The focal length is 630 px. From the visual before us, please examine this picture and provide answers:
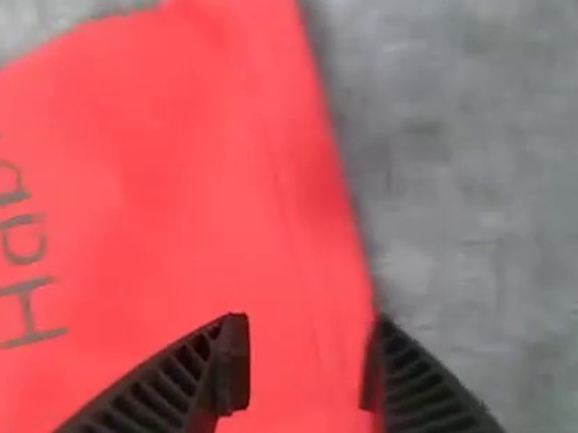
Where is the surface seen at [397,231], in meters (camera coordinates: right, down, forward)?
(0.029, 0.004, 0.167)

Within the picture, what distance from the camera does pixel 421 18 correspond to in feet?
0.522

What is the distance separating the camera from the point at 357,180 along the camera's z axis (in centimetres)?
16.5

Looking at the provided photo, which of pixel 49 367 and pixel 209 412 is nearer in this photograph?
pixel 209 412

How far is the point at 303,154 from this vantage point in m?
0.163

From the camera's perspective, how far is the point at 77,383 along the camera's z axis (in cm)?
16.6

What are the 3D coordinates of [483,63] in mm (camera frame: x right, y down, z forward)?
(49, -39, 160)

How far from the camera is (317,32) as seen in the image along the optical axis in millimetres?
160

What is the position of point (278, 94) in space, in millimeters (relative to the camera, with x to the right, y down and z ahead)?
(-3, -31, 161)

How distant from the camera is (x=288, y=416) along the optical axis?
0.175 m

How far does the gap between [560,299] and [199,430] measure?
0.360 ft

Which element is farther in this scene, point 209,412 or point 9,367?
point 9,367

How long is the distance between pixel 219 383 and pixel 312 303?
0.055 meters

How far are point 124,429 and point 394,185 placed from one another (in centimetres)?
9.7

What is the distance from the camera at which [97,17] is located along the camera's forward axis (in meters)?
0.161

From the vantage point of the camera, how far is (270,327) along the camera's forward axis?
17.1cm

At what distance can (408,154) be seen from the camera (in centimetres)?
16.4

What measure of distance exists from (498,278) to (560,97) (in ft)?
0.161

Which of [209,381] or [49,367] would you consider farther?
[49,367]

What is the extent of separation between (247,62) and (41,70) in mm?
52

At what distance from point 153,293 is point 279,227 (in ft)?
0.121
